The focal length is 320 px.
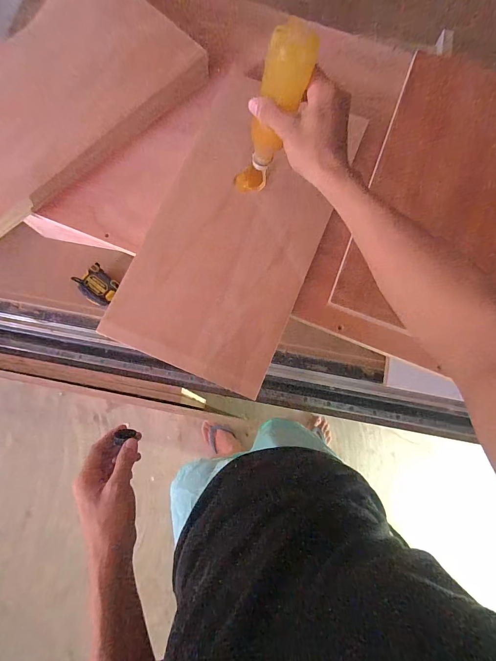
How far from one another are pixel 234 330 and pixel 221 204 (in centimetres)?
22.6

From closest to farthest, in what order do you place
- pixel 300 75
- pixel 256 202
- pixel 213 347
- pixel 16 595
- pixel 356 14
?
1. pixel 300 75
2. pixel 213 347
3. pixel 256 202
4. pixel 356 14
5. pixel 16 595

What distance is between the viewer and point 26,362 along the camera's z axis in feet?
2.714

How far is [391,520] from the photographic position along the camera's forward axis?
1261 mm

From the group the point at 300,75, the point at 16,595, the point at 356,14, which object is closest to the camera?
the point at 300,75

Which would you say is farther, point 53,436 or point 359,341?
point 53,436

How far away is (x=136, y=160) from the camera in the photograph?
57.4cm

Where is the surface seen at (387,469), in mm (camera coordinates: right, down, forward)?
(571, 571, 1297)

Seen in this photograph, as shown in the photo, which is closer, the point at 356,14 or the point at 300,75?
the point at 300,75

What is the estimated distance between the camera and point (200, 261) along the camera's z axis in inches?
20.70

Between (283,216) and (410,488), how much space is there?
122.2 centimetres

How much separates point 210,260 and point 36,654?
1.930 metres

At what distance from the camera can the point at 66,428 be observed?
1.371 metres

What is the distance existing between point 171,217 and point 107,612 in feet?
1.749

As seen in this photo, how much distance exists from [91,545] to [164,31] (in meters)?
0.821

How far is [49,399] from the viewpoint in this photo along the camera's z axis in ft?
4.477

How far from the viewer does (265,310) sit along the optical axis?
1.692 feet

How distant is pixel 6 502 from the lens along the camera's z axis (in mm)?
1299

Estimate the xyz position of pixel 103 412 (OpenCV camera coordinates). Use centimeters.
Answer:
(-63.7, 36.3, 139.3)

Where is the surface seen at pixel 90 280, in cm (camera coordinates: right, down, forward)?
(-36.0, -11.4, 72.0)

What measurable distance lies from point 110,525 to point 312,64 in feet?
1.820

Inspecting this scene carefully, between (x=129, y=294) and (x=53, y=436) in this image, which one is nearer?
(x=129, y=294)

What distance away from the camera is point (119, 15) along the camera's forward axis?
1.879 ft
